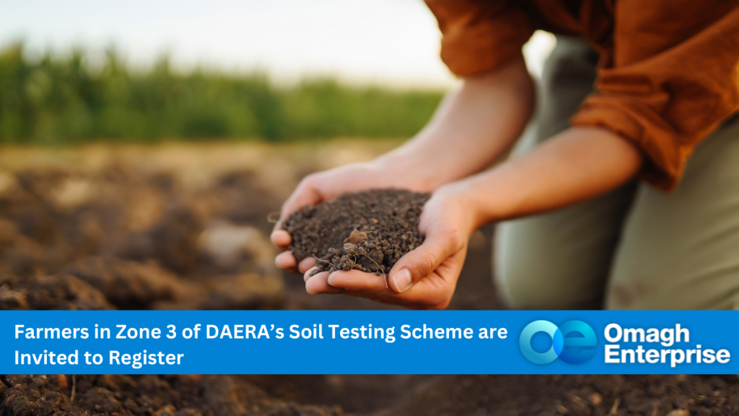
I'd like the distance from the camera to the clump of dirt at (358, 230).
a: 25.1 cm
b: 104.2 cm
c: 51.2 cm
c
